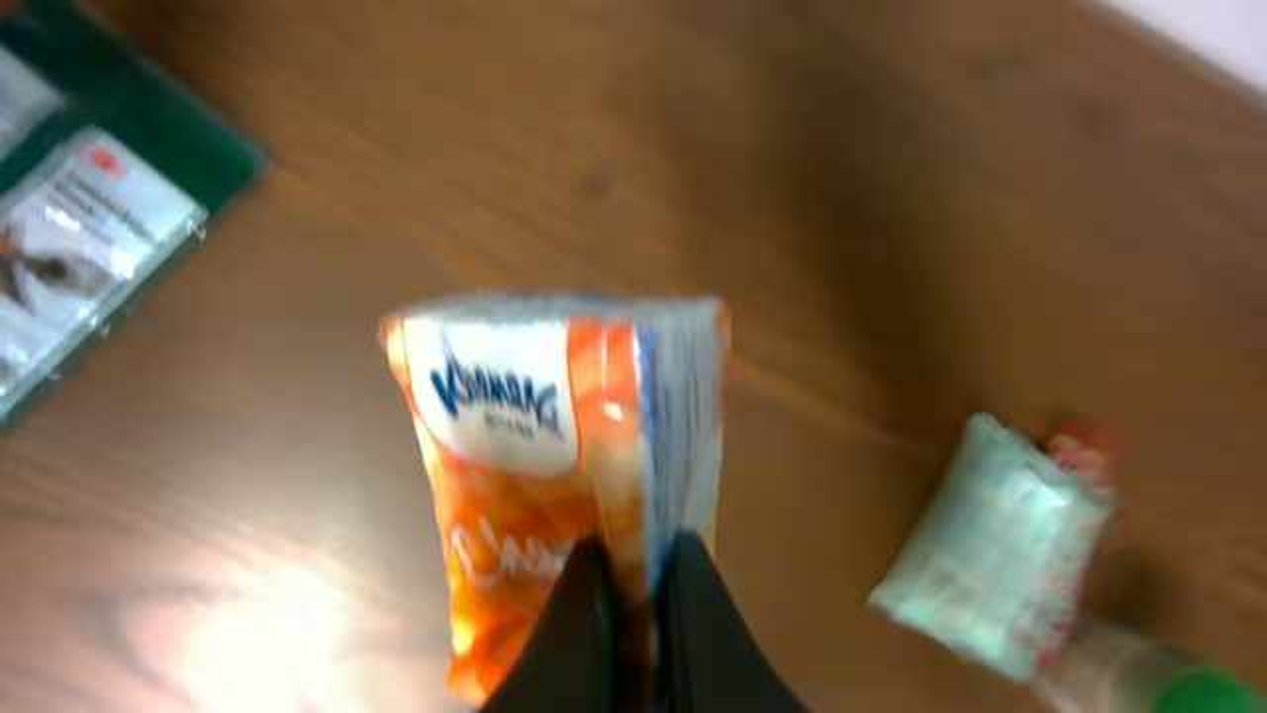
The true width of the package at x=982, y=577 is 10.2 cm.
In camera coordinates, the package at x=982, y=577 has a depth of 38.0 cm.
From the lens, the green lid is about 34.5 cm away.
